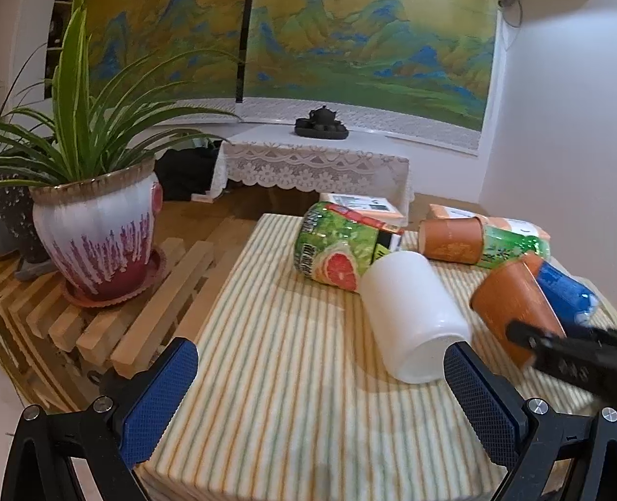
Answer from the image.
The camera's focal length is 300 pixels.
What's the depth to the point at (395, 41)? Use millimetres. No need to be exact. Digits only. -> 1358
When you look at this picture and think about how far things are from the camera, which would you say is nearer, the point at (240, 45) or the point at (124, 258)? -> point at (124, 258)
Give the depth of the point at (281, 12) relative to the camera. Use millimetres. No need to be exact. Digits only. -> 1327
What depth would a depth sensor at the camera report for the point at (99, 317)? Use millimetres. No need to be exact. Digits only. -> 273
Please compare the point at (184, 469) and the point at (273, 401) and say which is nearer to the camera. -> point at (184, 469)
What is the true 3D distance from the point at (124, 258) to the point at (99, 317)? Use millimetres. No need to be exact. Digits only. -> 82
